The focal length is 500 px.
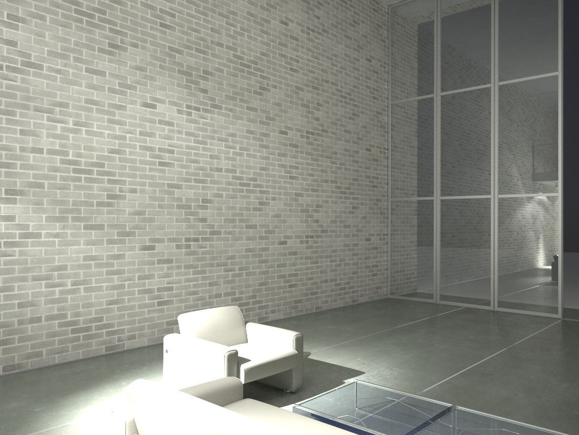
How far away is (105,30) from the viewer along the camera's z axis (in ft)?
18.9

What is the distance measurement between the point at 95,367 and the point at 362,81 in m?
6.98

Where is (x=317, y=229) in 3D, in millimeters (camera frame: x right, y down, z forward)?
(481, 199, 8609)

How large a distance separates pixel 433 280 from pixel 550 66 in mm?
4210

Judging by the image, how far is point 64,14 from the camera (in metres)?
5.41

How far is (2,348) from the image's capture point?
4950 millimetres

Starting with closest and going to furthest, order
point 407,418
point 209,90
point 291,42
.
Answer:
point 407,418 < point 209,90 < point 291,42

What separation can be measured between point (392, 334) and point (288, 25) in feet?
16.6

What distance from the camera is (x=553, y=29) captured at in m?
8.24

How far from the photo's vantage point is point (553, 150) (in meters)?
8.22

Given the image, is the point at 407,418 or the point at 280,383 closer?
the point at 407,418

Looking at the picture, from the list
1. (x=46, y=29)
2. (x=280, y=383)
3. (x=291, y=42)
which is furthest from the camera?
(x=291, y=42)

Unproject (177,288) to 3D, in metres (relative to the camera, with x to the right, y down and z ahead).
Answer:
(-1.44, 0.91, 6.49)

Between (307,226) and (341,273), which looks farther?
(341,273)

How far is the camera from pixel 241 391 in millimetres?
3162

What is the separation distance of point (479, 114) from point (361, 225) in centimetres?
293

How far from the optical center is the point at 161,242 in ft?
20.7

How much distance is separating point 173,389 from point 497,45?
8.59m

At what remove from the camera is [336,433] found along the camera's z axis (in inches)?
104

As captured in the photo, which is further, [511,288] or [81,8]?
[511,288]

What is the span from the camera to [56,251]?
17.5 ft

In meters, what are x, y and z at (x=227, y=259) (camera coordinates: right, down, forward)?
(-0.88, 0.60, 7.11)

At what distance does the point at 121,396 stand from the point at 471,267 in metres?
6.75
